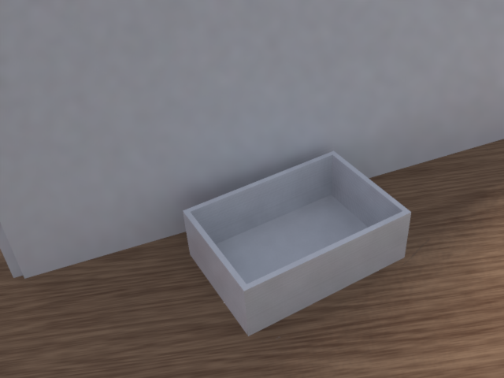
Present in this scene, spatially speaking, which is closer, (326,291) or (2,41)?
(2,41)

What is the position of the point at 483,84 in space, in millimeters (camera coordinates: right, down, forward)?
(168, -76, 422)

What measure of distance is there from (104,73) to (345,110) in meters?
0.161

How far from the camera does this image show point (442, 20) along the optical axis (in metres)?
0.375

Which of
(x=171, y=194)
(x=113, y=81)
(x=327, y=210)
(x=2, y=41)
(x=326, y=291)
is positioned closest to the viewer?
(x=2, y=41)

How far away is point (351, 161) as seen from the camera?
41.8 cm

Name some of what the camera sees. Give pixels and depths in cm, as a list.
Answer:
- tray [294, 231]: 38.8 cm

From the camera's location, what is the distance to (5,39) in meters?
0.285

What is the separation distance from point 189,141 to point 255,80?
55mm

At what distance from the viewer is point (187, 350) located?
323 mm

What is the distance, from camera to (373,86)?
386 mm

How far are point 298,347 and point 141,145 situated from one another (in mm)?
148

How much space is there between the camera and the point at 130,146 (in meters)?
0.345

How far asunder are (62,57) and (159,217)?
0.413 feet

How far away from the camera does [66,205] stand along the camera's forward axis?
353 mm

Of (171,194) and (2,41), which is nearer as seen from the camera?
(2,41)

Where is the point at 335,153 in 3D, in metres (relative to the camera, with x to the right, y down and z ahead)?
(0.057, -0.024, 0.396)

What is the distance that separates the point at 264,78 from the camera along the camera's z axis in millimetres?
352
